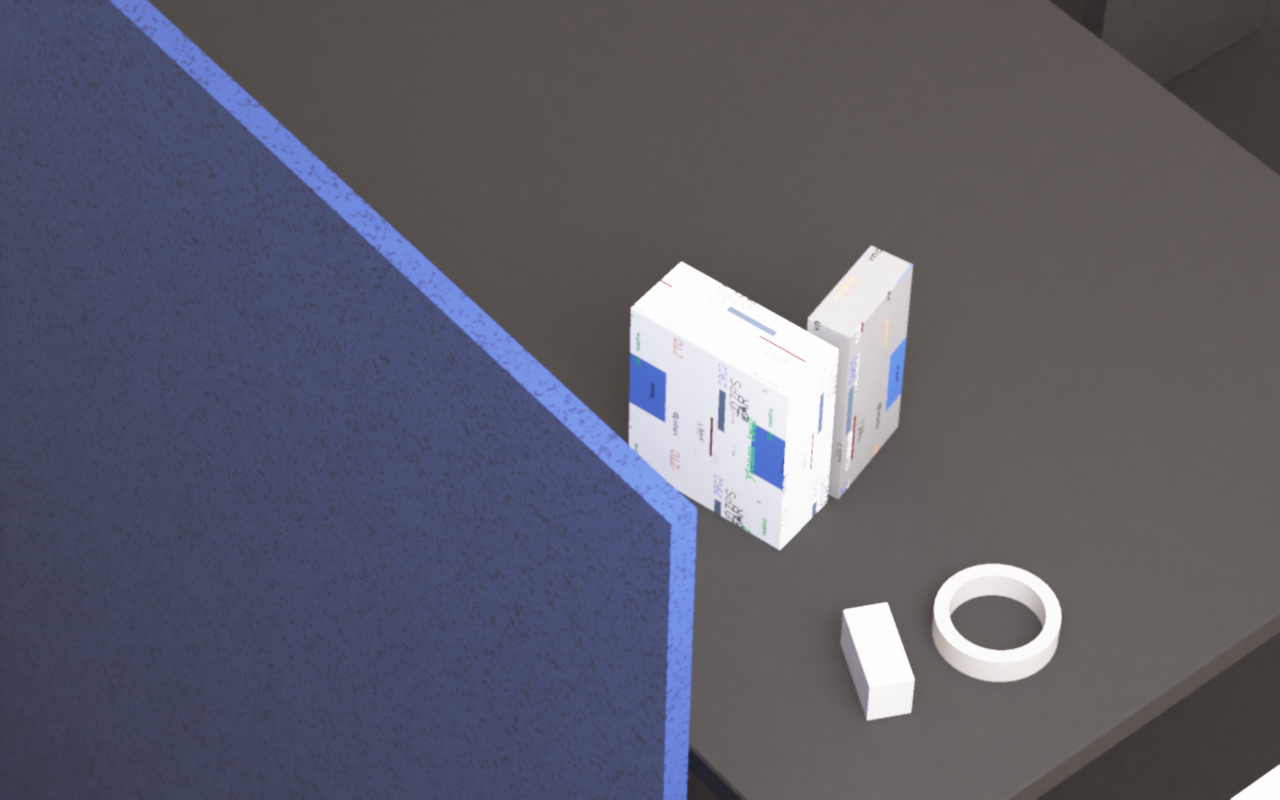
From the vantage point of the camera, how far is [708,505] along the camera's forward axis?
3078 millimetres

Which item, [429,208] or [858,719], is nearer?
[858,719]

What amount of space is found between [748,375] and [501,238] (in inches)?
16.53

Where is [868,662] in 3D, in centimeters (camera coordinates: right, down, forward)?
(17.3, 19.9, 292.3)

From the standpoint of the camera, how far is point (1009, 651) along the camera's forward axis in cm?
295.5

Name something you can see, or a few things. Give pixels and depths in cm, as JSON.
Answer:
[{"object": "box", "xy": [865, 359], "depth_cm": 300.2}]

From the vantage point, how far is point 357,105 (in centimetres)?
339.6

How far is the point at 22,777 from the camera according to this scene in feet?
12.162

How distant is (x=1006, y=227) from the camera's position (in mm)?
3303

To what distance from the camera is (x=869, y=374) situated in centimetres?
302.6

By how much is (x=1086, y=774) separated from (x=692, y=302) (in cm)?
126.3

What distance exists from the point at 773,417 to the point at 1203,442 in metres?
0.404

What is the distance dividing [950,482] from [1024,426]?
8.9 cm

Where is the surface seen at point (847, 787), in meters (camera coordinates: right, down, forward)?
(0.156, 0.291, 2.895)

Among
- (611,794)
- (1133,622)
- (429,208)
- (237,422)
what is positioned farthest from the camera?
(429,208)

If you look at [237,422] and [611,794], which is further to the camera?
[237,422]

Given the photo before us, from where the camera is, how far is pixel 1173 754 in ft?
13.433

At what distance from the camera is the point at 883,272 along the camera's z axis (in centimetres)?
299.8
